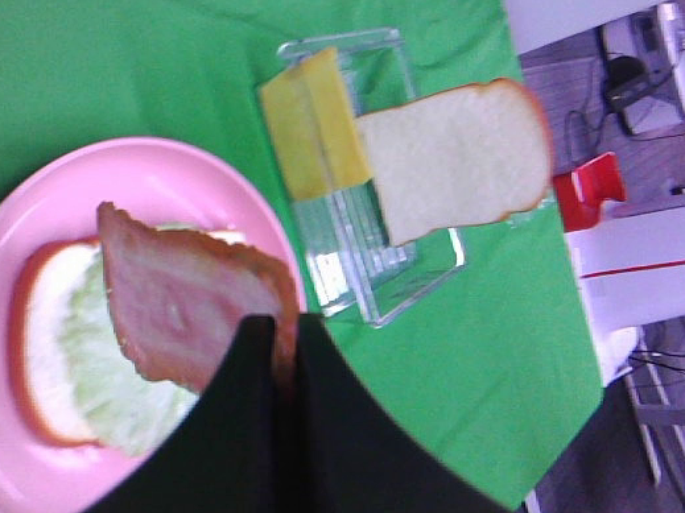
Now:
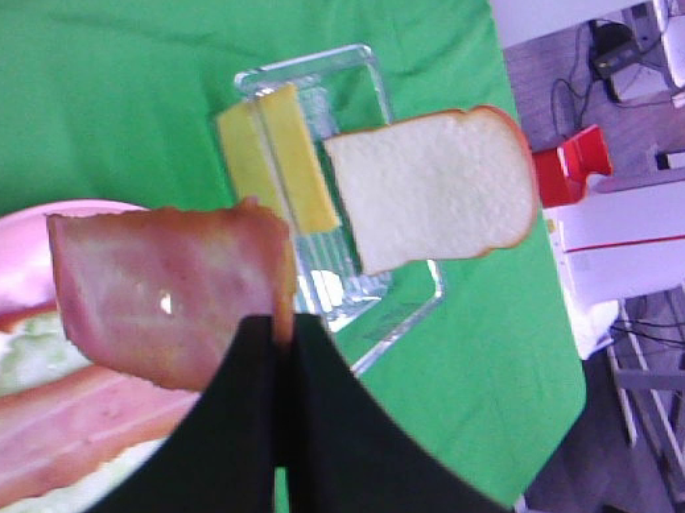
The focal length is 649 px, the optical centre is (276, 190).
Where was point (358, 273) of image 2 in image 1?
[385, 244]
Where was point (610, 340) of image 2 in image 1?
[628, 369]
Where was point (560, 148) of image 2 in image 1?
[574, 173]
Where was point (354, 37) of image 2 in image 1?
[381, 25]
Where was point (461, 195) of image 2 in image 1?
[483, 163]
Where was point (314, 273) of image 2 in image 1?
[346, 237]
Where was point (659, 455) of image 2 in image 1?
[684, 496]
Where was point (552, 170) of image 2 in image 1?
[567, 195]
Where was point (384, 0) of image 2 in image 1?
[408, 0]
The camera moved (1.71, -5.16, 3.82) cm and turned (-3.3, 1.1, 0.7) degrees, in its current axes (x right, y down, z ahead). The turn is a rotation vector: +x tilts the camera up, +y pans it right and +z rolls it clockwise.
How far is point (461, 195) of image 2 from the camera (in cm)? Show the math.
In image 1: (483, 163)
Lens distortion: small
Without the rotation = (483, 163) rotated by (3.3, -1.1, -0.7) degrees = (470, 123)
Parallax in y = 123 - 195 = -72 px
Pixels from centre = 123 - 190 = -67 px
Depth = (focal length * move down - pixels from centre * move ahead) / parallax = (649 * (-5.16) - (-67) * 3.82) / (-72) = (-3348.84 - (-255.94)) / (-72) = -3092.9 / (-72) = 43.0 cm
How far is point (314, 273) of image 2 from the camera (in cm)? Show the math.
In image 1: (346, 237)
Lens distortion: small
Without the rotation = (346, 237) rotated by (3.3, -1.1, -0.7) degrees = (334, 199)
Parallax in y = 199 - 273 = -74 px
Pixels from centre = 199 - 190 = 9 px
Depth = (focal length * move down - pixels from centre * move ahead) / parallax = (649 * (-5.16) - 9 * 3.82) / (-74) = (-3348.84 - 34.38) / (-74) = -3383.22 / (-74) = 45.7 cm
